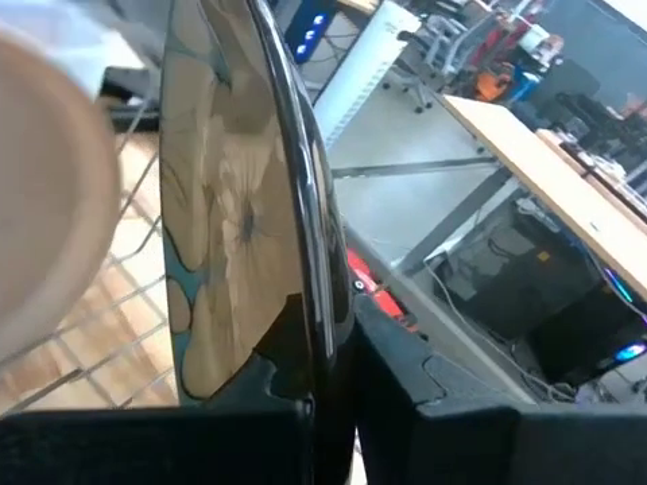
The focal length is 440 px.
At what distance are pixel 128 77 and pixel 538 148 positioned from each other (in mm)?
1807

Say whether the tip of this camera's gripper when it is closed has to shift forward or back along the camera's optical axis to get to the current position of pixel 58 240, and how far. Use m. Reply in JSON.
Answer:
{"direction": "forward", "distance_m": 0.104}

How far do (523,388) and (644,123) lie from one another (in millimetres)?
1456

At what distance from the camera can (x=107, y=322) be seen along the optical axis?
0.27 metres

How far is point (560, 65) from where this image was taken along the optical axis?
12.945 feet

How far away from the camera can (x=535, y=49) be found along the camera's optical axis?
13.128 ft

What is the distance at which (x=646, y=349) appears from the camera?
6.793 ft

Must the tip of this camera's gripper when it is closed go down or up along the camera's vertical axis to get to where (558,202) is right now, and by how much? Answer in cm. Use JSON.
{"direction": "up", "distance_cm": 14.6}

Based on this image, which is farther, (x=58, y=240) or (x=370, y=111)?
(x=370, y=111)

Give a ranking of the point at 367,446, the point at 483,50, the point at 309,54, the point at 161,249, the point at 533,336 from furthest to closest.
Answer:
1. the point at 483,50
2. the point at 309,54
3. the point at 533,336
4. the point at 161,249
5. the point at 367,446

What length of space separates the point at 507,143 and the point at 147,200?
5.013 ft

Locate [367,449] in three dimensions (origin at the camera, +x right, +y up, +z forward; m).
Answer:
(0.008, -0.038, 0.082)

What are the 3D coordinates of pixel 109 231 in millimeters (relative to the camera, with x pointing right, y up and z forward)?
(-109, 6, 217)

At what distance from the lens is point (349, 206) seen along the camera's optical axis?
2300 millimetres

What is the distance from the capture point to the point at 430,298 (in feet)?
6.92

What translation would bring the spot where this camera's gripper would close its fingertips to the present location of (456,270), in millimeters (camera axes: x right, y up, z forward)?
(656, -120, 2120)

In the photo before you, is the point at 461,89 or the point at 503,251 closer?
the point at 503,251

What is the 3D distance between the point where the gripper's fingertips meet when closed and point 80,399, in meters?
0.20

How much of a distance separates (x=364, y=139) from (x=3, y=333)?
2913mm

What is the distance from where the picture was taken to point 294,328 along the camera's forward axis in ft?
0.28

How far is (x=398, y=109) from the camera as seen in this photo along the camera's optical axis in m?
3.87

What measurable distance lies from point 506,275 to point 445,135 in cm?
243.7

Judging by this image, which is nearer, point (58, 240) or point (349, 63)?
point (58, 240)

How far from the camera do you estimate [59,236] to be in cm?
21.3

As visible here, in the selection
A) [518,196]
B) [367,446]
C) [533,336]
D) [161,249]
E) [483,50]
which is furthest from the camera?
[483,50]

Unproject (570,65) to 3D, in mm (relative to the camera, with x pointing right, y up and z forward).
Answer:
(2163, 1554, 3900)
